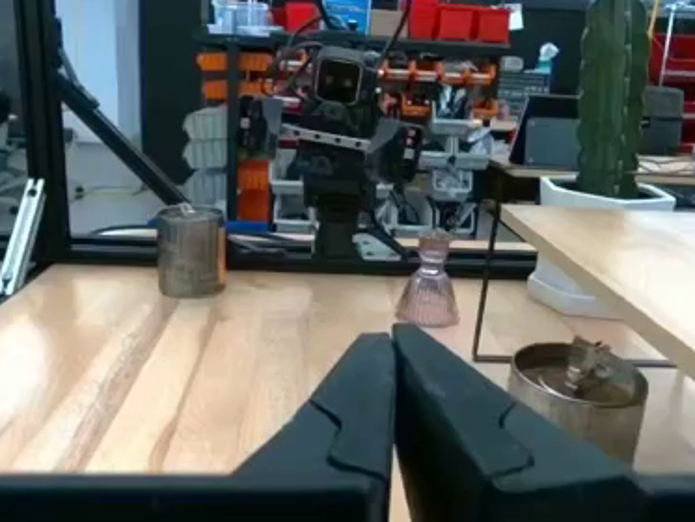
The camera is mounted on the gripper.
Query: Using depth, how far is the point at <53, 94> from the point at <485, 343>? In centimeters, please. Round it.
Result: The distance is about 57 centimeters.
Query: Using depth, how far is the point at <667, 166> from the point at <53, 340>? In centimeters, please. Round it.
Result: The distance is about 273 centimeters.
Query: Using depth, how far is the point at <541, 40> from the point at <334, 207>? In centimeters, please. Round it.
Result: The distance is about 426 centimeters.
Query: What's the depth to the point at <53, 340>? In centimeters, please. Round it.
Result: Approximately 55 centimeters.
Query: What's the camera depth reading for the point at <485, 343>? In centimeters, please. Round it.
Result: The camera is 60 centimeters from the point at <485, 343>.
Query: i need the depth for the point at <541, 40>
In centimeters, please. Round it.
Result: The camera is 446 centimeters from the point at <541, 40>.
Query: Camera-wise, the point at <667, 166> or the point at <334, 207>, which is closer?
Result: Closer: the point at <334, 207>
Query: Pick the farther one: the point at <474, 140> or the point at <53, 94>.
Result: The point at <474, 140> is further.
